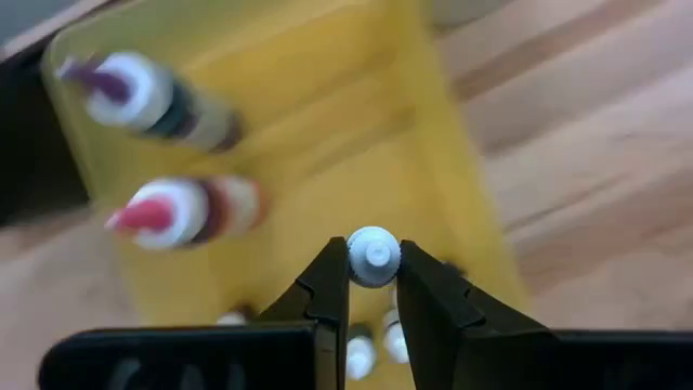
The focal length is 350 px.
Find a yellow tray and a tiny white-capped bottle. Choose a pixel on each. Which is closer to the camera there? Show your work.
Yellow tray: pixel (354, 150), depth ≈ 23.1 cm
Tiny white-capped bottle: pixel (141, 101), depth ≈ 14.2 cm
Compare the depths: 14.2 < 23.1
Answer: tiny white-capped bottle
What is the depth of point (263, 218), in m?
0.23
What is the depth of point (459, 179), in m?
0.23
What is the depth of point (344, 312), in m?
0.06
